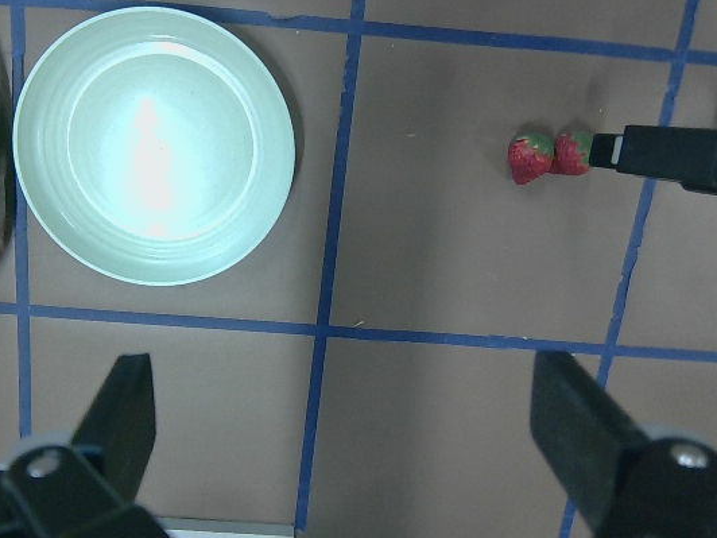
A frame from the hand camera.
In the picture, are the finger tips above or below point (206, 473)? Above
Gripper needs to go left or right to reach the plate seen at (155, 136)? Left
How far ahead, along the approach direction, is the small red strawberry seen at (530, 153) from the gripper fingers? Approx. 304 millimeters
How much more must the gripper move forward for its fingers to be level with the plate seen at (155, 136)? Approx. 310 millimeters
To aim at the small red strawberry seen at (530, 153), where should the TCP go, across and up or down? 148 millimeters right, 20 millimeters up
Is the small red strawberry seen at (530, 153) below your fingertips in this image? No
